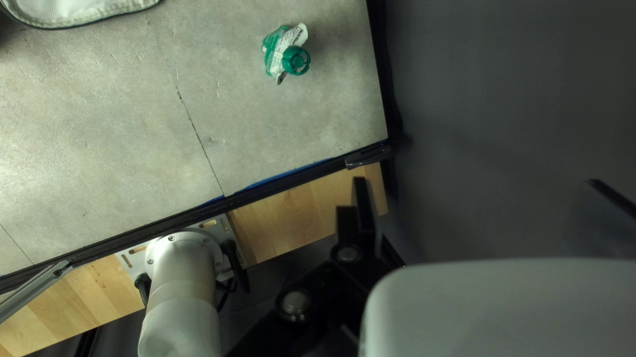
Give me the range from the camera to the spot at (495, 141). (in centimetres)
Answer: 41 cm
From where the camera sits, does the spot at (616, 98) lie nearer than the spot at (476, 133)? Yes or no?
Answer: yes
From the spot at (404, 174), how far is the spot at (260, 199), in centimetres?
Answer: 27 cm
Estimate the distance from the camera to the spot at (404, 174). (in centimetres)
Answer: 66 cm
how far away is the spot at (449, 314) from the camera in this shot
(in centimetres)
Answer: 7 cm
